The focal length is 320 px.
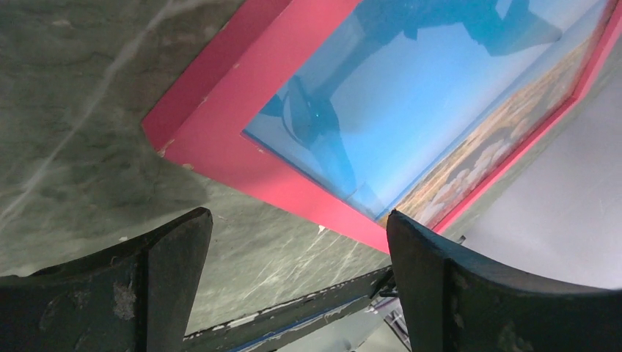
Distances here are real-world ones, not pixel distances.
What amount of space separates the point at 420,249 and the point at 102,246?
13.3cm

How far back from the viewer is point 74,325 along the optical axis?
6.3 cm

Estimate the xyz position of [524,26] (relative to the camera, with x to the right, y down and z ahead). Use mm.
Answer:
(153, -108, 223)

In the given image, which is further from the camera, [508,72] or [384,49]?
[508,72]

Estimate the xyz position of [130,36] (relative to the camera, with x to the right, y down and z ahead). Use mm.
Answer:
(-53, -42, 93)

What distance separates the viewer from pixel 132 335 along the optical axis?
8.4 cm

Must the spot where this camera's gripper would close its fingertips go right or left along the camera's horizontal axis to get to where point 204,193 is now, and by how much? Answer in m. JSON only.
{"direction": "left", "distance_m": 0.045}

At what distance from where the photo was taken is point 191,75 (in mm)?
108

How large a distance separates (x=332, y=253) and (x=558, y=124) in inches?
20.54

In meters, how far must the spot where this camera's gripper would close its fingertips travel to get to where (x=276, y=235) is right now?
0.078

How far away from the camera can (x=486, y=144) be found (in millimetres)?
352

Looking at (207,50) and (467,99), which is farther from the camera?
(467,99)

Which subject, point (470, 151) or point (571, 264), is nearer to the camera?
point (470, 151)

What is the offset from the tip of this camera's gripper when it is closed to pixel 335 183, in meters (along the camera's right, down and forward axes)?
(0.022, -0.014, 0.053)

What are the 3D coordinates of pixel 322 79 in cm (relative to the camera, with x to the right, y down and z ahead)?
(0.5, -4.3, 13.9)

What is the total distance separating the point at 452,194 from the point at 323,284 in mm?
196

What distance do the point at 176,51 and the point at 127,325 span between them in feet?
0.272

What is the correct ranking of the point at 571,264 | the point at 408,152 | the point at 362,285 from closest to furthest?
the point at 408,152 → the point at 362,285 → the point at 571,264

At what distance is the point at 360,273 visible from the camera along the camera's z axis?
41.8cm

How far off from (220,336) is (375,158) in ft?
0.692

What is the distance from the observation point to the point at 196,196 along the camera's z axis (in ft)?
0.500

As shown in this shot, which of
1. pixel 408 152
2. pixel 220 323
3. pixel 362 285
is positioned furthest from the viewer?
pixel 362 285

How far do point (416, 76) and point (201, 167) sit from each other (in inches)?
5.15

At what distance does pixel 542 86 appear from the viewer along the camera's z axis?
1.095 ft

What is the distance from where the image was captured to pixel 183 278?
11.6cm

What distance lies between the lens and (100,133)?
10.6cm

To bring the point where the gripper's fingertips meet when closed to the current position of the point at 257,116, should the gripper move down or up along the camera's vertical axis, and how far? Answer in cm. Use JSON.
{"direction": "up", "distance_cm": 4.2}
